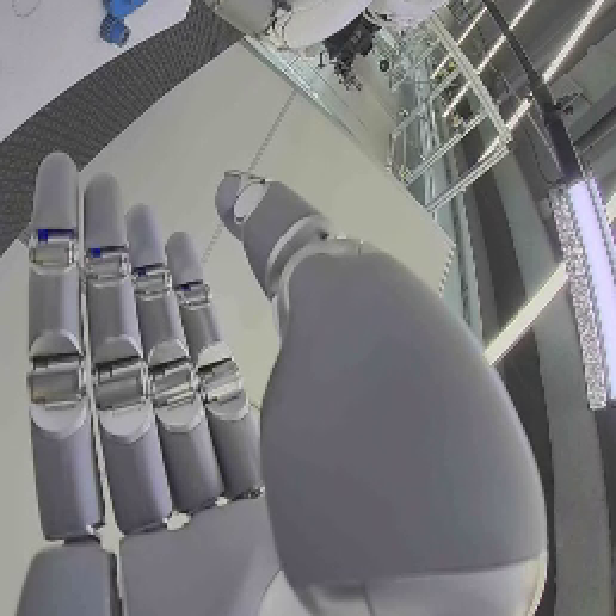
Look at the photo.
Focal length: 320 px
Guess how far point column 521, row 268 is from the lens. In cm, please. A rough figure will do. 188 centimetres.
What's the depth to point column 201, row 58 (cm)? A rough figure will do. 51 centimetres.
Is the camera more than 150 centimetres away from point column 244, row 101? No.
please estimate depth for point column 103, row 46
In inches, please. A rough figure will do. 9 inches.
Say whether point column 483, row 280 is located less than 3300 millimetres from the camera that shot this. Yes.
